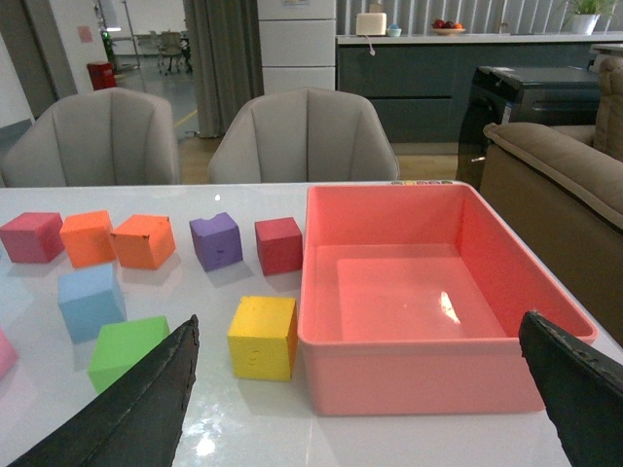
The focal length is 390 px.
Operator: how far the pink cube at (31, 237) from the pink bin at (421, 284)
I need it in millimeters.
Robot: ~583 mm
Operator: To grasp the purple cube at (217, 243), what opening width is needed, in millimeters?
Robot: ~70 mm
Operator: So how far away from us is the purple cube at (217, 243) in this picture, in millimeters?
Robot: ~563 mm
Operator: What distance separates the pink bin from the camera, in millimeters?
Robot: ~539 mm
